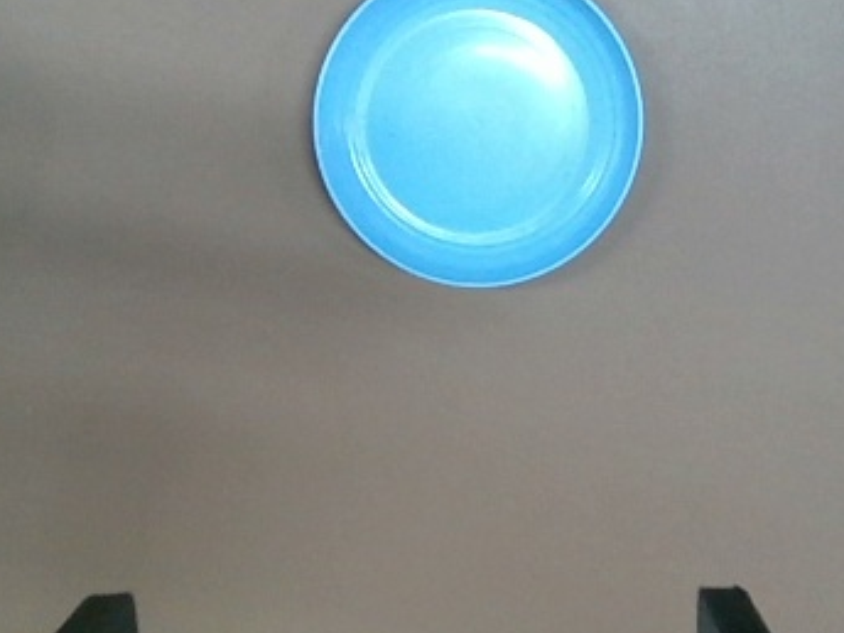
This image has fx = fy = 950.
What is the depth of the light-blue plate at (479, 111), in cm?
57.1
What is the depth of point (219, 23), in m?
0.577
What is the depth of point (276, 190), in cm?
59.9
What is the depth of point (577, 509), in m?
0.642
